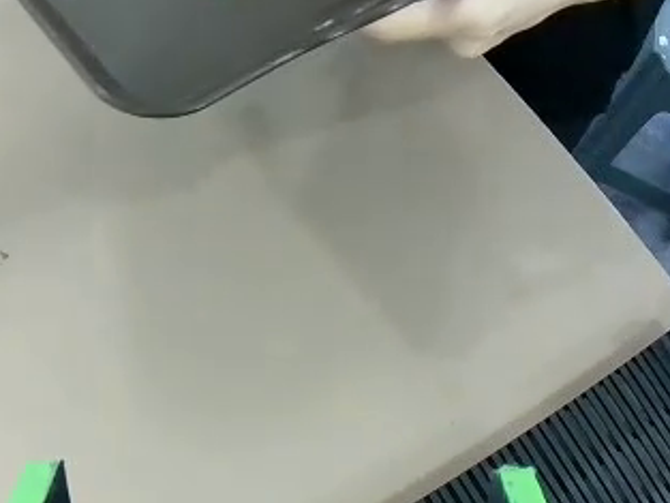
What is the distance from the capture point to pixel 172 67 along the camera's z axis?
14.35 inches

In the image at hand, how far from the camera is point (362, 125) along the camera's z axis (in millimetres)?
591

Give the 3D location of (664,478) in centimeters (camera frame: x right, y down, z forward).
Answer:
(22.3, 14.9, 47.0)

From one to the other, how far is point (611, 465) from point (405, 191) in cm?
24.4

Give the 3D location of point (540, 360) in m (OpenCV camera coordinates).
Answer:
(0.144, 0.075, 0.521)

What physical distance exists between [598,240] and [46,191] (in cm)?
41.8

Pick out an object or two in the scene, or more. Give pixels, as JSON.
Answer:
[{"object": "black slotted rack", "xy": [555, 476]}]

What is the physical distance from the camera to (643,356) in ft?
1.654

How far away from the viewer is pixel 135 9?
0.378 m

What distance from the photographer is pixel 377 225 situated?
1.822 ft

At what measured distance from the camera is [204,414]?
1.607 ft

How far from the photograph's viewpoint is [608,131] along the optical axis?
1396 mm

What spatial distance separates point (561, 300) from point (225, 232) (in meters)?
0.247

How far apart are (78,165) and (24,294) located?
0.357 ft

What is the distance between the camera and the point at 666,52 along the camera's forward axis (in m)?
1.249

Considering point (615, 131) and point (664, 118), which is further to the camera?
point (664, 118)

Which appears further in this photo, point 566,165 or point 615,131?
point 615,131

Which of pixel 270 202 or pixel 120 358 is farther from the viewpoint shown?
pixel 270 202
